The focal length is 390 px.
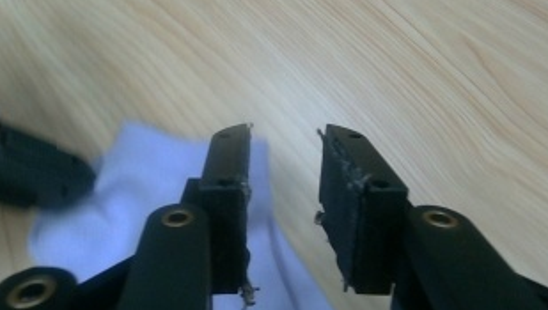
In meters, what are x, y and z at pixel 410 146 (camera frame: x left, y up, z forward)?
(-0.060, 0.004, 0.176)

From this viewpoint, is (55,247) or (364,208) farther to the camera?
(55,247)

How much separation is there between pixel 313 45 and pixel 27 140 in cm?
13.9

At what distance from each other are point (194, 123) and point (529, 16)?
182mm

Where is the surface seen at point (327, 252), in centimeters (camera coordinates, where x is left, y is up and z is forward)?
(-2.1, -3.9, 15.6)

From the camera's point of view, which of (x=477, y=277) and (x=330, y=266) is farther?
(x=330, y=266)

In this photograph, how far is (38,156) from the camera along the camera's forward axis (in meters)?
0.139

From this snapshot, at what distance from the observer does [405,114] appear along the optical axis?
18.3cm

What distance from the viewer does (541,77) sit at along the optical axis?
0.191 m

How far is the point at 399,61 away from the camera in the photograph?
0.195m

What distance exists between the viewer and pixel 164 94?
18.9 centimetres

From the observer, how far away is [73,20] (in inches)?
8.32

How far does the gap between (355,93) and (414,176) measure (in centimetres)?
4.8

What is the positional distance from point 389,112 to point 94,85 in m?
0.147

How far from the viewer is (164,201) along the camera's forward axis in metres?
0.158

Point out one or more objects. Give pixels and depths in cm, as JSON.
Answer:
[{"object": "sock", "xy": [140, 202], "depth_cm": 15.8}]

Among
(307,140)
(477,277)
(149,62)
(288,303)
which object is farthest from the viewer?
(149,62)

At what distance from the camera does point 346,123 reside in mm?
181
